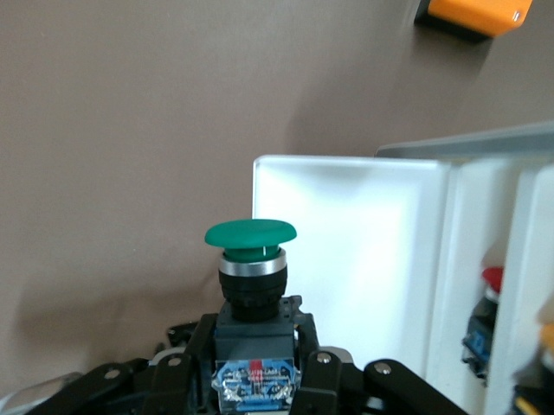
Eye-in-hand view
In this image, the depth of the button @ 251,235 is roughly 12.8 centimetres.
In the comparison between the surface at 130,341 and the surface at 96,74, the closer to the camera is the surface at 96,74.
Seen from the camera, the surface at 170,182 lies at a depth of 37.2 centimetres.
From the surface at 400,329 to the button @ 251,235 it is 27.6 centimetres.
The surface at 276,44 sits 35.0 centimetres from the camera.
